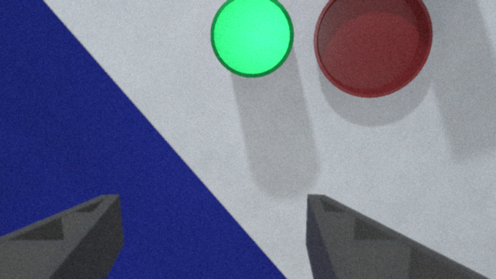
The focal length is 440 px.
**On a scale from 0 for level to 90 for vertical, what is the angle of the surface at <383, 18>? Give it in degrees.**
0°

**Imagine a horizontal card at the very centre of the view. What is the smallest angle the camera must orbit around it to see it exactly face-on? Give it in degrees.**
14°

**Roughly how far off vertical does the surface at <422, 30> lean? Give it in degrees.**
10°

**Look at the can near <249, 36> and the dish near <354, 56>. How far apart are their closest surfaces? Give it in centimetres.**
2.4 centimeters

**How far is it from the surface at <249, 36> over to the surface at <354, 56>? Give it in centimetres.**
15.6 centimeters

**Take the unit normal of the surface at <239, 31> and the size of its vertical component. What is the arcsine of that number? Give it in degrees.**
90°

